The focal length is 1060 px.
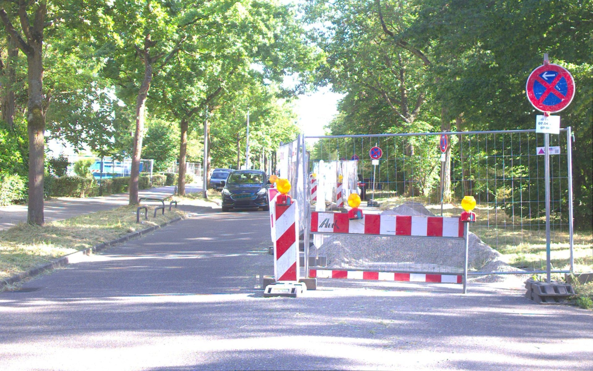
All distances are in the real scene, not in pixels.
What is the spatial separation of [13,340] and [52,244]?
10.3 metres

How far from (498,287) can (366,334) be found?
196 inches

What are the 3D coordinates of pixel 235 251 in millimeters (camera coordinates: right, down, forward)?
(-1176, 1361, 20935)

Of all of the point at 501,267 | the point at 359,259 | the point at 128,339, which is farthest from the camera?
the point at 359,259

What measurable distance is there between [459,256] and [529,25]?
669 centimetres

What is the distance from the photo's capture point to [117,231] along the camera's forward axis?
24.3 metres

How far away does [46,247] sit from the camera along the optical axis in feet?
63.8

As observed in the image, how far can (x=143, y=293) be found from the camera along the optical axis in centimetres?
1380

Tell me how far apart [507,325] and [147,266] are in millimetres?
8220

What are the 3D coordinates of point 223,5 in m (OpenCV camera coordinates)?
(-2.33, -5.74, 34.75)

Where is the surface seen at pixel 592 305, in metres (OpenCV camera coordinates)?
(3.49, 1.44, 12.40)

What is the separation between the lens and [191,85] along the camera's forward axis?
133ft

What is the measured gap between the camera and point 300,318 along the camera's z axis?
1102cm

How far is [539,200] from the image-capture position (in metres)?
27.8

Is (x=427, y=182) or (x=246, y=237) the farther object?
(x=427, y=182)

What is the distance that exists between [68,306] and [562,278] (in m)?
6.73

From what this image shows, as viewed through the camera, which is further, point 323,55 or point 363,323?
point 323,55

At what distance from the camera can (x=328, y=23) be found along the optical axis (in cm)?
5224

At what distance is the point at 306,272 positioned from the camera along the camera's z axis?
53.1 ft

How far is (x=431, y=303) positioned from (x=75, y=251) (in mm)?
8556

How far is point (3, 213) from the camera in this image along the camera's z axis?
32.0 m

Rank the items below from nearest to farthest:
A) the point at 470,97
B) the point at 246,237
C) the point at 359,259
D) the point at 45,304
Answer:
1. the point at 45,304
2. the point at 359,259
3. the point at 246,237
4. the point at 470,97

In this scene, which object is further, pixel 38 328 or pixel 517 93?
pixel 517 93
